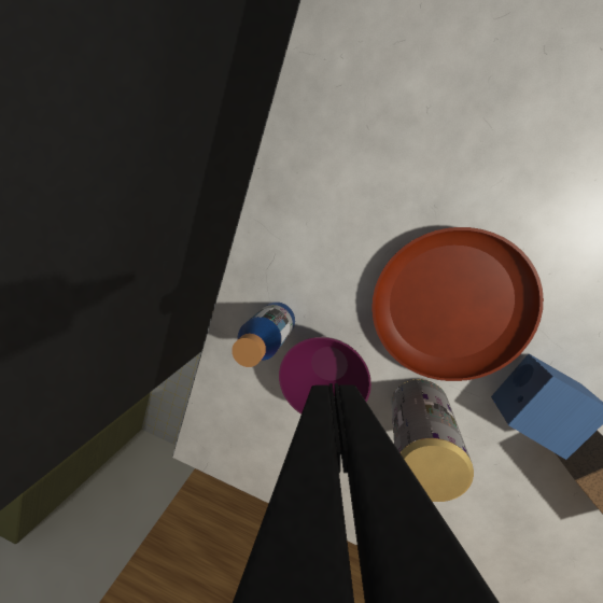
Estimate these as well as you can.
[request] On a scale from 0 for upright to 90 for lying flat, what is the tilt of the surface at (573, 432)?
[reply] around 90 deg
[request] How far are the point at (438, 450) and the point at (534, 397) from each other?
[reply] around 11.9 centimeters
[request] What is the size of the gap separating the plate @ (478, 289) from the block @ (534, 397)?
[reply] around 1.8 centimeters
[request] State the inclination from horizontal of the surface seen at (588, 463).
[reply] around 90 deg
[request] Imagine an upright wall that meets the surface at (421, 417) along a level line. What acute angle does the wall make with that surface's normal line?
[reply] around 90 deg
